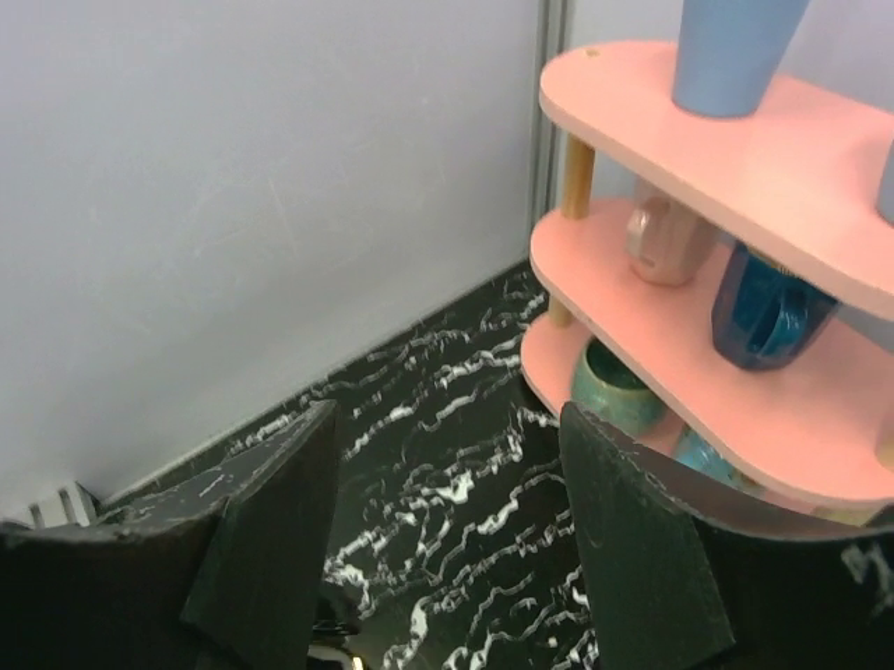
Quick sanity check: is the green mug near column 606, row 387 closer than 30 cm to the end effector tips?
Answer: no
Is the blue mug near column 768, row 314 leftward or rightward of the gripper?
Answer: The blue mug near column 768, row 314? right.
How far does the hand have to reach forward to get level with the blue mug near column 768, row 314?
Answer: 17.5 cm along the approach axis.
